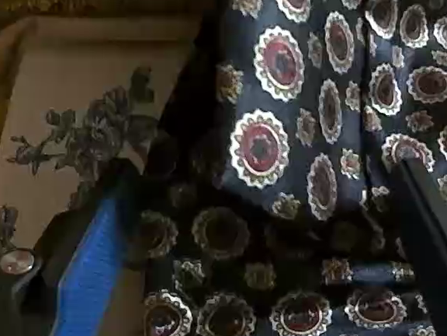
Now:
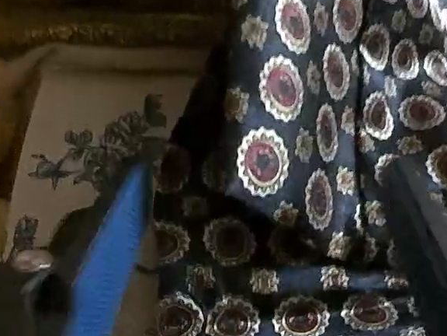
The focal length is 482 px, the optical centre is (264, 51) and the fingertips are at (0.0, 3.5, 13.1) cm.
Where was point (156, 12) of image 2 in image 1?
out of view
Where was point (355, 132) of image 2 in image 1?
[360, 109]
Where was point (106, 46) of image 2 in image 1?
[88, 18]
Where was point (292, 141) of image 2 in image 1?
[292, 123]
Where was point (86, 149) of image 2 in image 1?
[69, 131]
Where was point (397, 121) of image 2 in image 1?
[406, 95]
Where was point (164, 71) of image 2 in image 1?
[150, 44]
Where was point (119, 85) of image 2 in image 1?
[104, 59]
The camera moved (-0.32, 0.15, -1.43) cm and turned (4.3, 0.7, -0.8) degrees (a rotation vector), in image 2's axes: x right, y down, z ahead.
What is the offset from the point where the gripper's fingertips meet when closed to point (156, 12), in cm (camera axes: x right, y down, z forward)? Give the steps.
Same point in image 1: out of view, so can't triangulate
Depth ≈ 16.4 cm
Right of the camera = (x - centre x) × depth / focal length = (156 - 264) × 16.4 / 482 = -3.7 cm
Down from the camera = (y - centre y) × depth / focal length = (12 - 51) × 16.4 / 482 = -1.3 cm
Offset = (right, down, depth) - fingertips = (-3.7, -1.3, 16.4) - (0.0, 3.5, 13.1) = (-3.7, -4.8, 3.3) cm
Would closing now pinch that exact spot? no
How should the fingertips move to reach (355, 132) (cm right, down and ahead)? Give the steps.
Same point in image 1: (360, 109)
Lens distortion: small
With the camera's turn undone = (360, 109) rotated by (-4.3, -0.7, 0.8) degrees = (354, 147)
Shift in y = 147 - 132 = 15 px
Pixels from centre = 147 - 51 = 96 px
Depth = (focal length × move down - pixels from centre × move ahead) / shift = (482 × 0.15 - 96 × (-1.43)) / 15 = (72.3 - (-137.28)) / 15 = 209.58 / 15 = 14.0 cm
Right of the camera = (x - centre x) × depth / focal length = (355 - 264) × 14.0 / 482 = 2.6 cm
Down from the camera = (y - centre y) × depth / focal length = (132 - 51) × 14.0 / 482 = 2.4 cm
Offset = (right, down, depth) - fingertips = (2.6, 2.4, 14.0) - (0.0, 3.5, 13.1) = (2.6, -1.1, 0.9) cm
Would closing now pinch that exact spot? maybe
